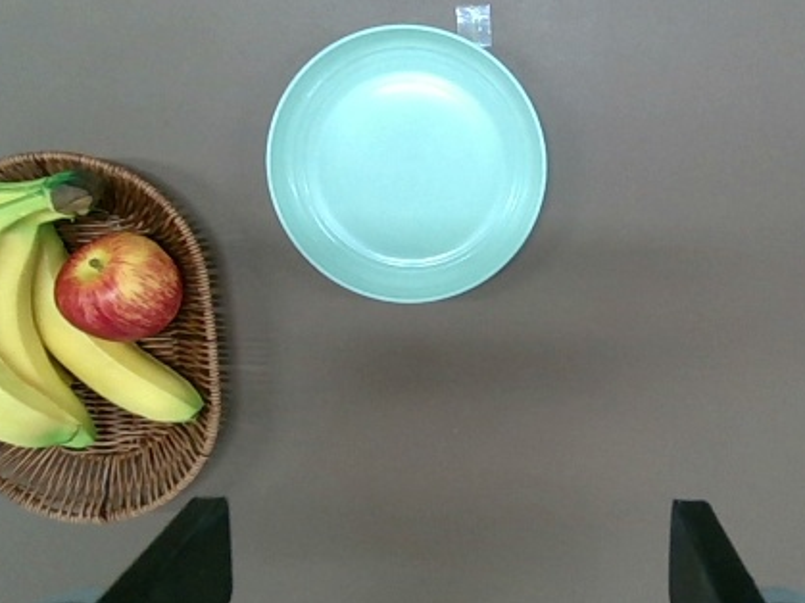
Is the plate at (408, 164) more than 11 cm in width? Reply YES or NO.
YES.
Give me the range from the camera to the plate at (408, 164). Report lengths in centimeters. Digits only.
54.9
